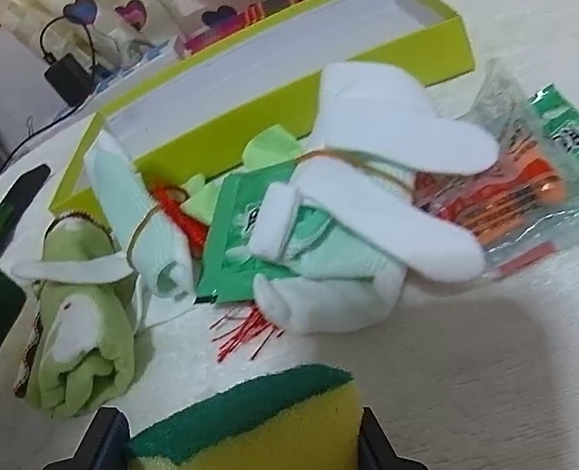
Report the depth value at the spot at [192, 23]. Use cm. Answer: That's 61.9 centimetres.
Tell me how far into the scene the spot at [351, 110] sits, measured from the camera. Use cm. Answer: Depth: 18.1 centimetres.
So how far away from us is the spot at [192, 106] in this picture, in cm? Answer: Its depth is about 38.1 centimetres.
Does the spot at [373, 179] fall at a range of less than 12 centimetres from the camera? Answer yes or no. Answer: No
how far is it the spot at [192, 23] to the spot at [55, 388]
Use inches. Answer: Looks like 22.7 inches.
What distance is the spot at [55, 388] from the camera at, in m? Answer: Estimated at 0.171 metres.
